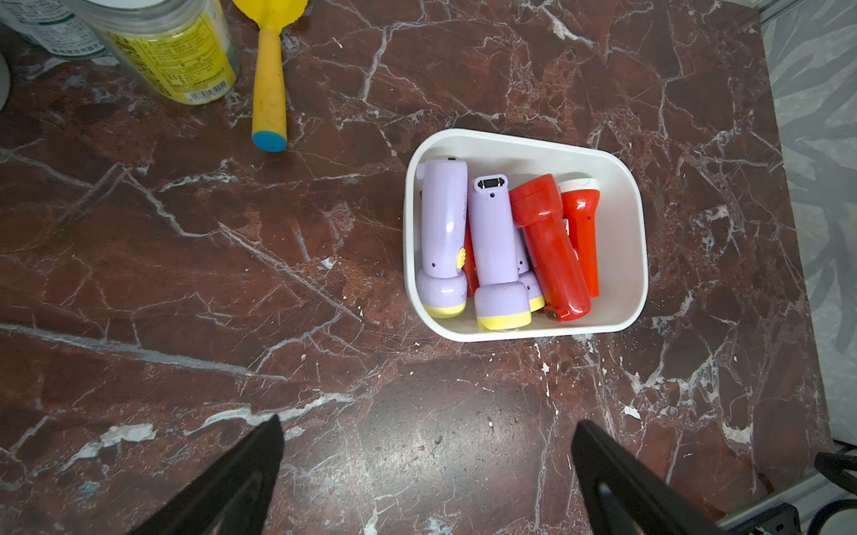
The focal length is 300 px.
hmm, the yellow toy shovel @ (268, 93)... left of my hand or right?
left

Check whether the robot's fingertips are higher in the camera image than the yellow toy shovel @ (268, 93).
Nope

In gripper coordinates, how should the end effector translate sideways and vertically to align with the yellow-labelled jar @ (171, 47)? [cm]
left: 16.9 and up: 12.0

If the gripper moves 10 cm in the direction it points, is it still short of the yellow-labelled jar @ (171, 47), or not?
Yep

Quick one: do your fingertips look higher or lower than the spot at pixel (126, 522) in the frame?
Higher

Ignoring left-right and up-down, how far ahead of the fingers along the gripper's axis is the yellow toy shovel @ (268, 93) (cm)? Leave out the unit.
21.3

